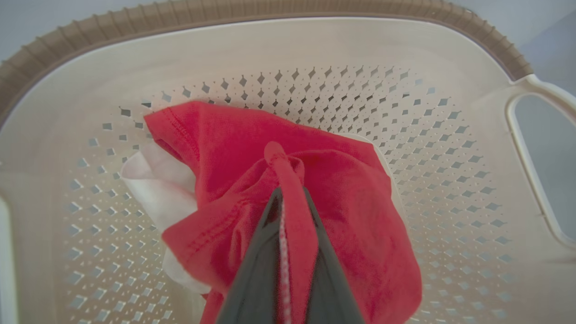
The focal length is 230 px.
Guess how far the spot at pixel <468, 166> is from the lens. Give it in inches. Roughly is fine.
5 in
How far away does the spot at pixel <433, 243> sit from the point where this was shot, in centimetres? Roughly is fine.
16 cm
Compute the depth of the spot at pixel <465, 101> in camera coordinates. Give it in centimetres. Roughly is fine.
12 cm
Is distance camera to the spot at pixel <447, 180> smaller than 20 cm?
yes
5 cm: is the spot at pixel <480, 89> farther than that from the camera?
yes
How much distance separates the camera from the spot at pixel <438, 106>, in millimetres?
138 mm
